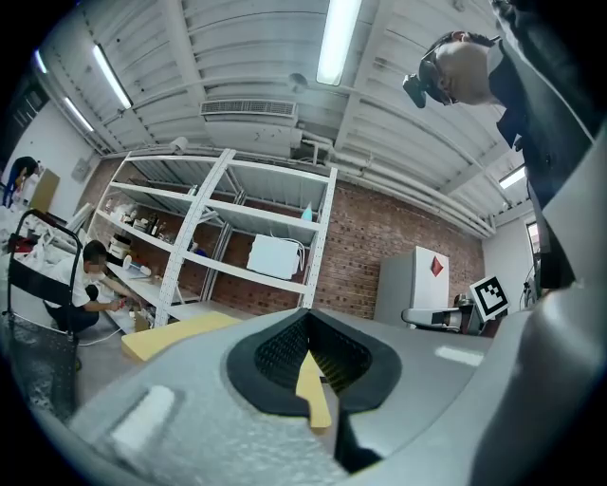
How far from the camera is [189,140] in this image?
1932 millimetres

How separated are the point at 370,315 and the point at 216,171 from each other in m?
2.122

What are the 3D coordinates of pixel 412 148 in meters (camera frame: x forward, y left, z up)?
(1.433, -1.387, 1.165)

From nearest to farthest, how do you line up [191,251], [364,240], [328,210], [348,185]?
[328,210] < [191,251] < [364,240] < [348,185]

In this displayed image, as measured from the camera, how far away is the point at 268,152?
1743 millimetres

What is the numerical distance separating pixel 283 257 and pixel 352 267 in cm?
97.5

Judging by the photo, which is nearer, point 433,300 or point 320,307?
point 433,300

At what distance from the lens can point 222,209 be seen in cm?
97.3

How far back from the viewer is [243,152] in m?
1.733

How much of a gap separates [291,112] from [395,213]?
1841 mm

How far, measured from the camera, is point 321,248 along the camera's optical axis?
0.927m

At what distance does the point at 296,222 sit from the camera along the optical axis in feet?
3.151

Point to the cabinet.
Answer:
(417, 297)

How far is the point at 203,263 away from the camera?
834 mm

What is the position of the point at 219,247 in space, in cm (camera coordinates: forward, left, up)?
(139.5, 92.6, -10.5)

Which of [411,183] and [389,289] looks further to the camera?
[411,183]

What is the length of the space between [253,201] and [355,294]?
1610 mm

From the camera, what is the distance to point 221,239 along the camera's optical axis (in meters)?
1.420
